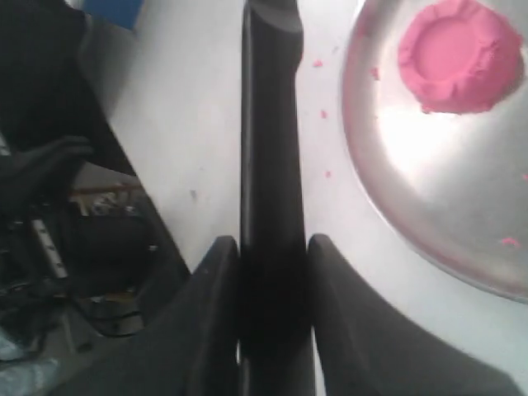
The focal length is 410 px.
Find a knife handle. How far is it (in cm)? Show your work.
Location: (269, 165)
Edges: (241, 199), (301, 197)
Apparent span = √((301 - 241)² + (199 - 197)²) = 60 px
True span ≈ 1.8 cm
Depth = focal length × true span / apparent span = 410 × 1.8 / 60 = 12.3 cm
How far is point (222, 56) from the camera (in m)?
0.502
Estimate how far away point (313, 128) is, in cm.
37.7
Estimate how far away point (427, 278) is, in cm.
28.3
